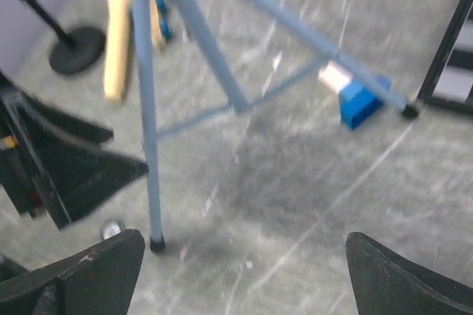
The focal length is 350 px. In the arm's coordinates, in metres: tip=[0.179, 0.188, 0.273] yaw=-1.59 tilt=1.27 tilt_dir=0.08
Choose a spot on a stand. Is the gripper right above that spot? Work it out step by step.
Stand: at (329, 53)
Spot straight below the gripper: (321, 299)
Error right in the image ~ 0.038 m
Error up in the image ~ 0.218 m
Image right, in the arm's axes = (cos(yaw), sin(yaw)) = (cos(-1.59), sin(-1.59)) = (-0.019, -1.000)
Image up, in the arm's axes = (-sin(yaw), cos(yaw)) = (1.000, -0.019)
Move = error right * image right + error up * image up = 0.038 * (-0.019, -1.000) + 0.218 * (1.000, -0.019) = (0.217, -0.042) m
New position = tip + move = (0.179, 0.188) + (0.217, -0.042) = (0.396, 0.146) m
Length of the move = sqrt(0.217**2 + (-0.042)**2) = 0.221 m
Lined up (within 0.02 m)? 0.221 >= 0.02, so no
